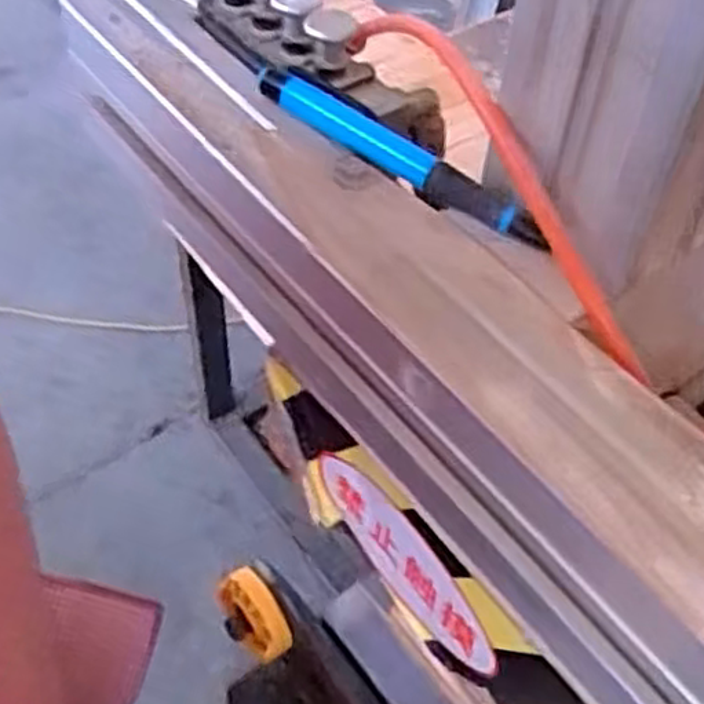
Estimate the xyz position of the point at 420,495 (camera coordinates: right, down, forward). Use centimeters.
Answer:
(2.4, 4.9, 32.2)

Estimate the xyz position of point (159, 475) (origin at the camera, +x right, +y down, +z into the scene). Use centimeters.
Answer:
(-31.4, 20.0, 155.0)

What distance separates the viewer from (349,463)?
14.32 inches

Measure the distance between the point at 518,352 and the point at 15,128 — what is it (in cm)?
207.7

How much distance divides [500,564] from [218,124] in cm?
18.2

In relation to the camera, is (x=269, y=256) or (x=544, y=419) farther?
(x=269, y=256)

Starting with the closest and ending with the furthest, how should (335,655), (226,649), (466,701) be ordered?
(466,701)
(335,655)
(226,649)

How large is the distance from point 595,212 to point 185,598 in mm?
1266

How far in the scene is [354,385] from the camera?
324mm

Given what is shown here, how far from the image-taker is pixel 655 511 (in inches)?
9.24

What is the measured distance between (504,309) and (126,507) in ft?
4.374

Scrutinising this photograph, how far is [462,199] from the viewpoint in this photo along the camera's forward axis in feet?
0.984

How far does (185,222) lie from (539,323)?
0.598 feet

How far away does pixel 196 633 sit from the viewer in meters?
1.391

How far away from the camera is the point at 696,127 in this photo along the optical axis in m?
0.242

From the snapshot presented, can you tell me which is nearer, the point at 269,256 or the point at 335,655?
the point at 269,256

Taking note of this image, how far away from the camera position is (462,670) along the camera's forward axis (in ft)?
1.173

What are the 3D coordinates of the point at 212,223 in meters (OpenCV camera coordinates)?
(-0.056, -0.052, 0.371)

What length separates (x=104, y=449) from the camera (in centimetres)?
157.7

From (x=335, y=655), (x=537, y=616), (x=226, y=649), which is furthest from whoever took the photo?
(x=226, y=649)

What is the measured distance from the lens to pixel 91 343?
170.1 cm

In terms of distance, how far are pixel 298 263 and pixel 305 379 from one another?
5.9cm

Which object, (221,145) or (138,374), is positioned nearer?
(221,145)
